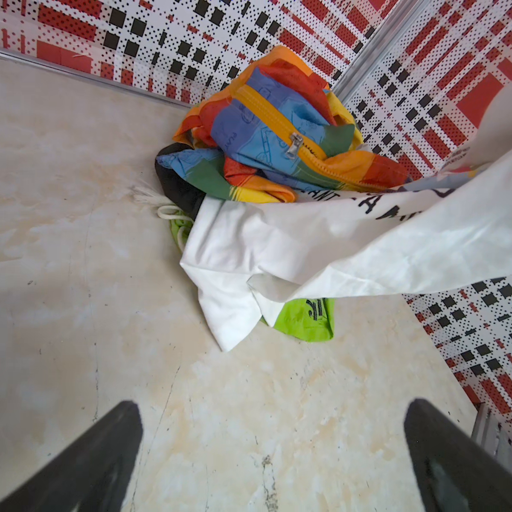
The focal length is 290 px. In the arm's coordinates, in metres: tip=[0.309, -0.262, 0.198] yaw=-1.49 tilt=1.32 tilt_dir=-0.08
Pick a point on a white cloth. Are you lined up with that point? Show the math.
White cloth: at (242, 258)
Where the gripper would land if it went straight down: (123, 503)
Gap right in the picture ≈ 0.033 m
Gap up in the picture ≈ 0.169 m
Picture right, in the arm's axes = (cos(yaw), sin(yaw)) = (cos(-1.49), sin(-1.49)) = (0.081, -0.997)
Picture up, in the arm's axes = (-sin(yaw), cos(yaw)) = (0.997, 0.081)
Move = gap right × picture right + gap up × picture up = 0.033 × (0.081, -0.997) + 0.169 × (0.997, 0.081) = (0.171, -0.019) m
Target = tip + move = (0.309, -0.262) + (0.171, -0.019) = (0.480, -0.281) m
Length of the move = √(0.171² + (-0.019)²) = 0.172 m
Lined up (within 0.02 m)? 0.172 ≥ 0.02, so no
